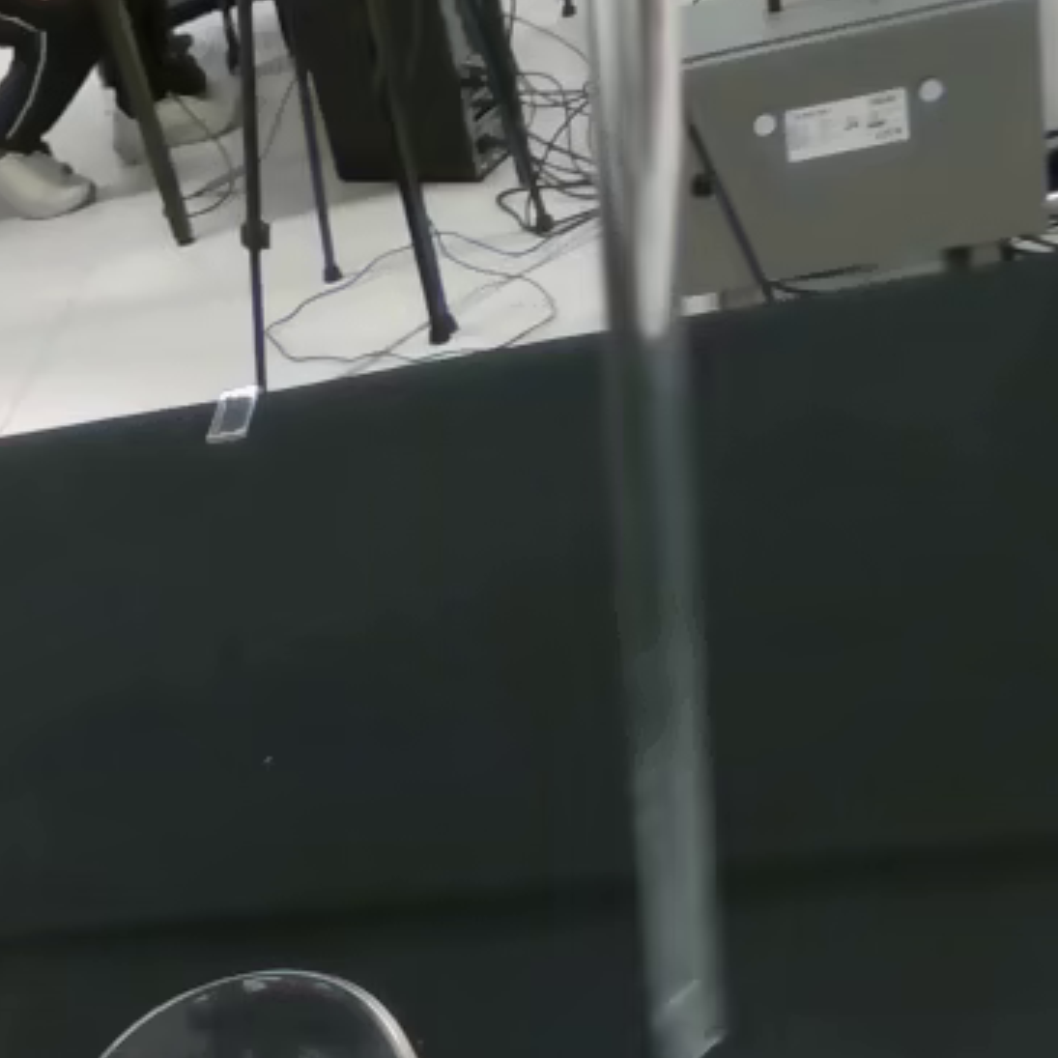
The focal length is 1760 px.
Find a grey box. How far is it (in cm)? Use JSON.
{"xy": [871, 120], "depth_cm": 212.6}
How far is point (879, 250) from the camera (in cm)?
221.6
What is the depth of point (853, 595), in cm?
56.9
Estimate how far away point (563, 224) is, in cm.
280.8
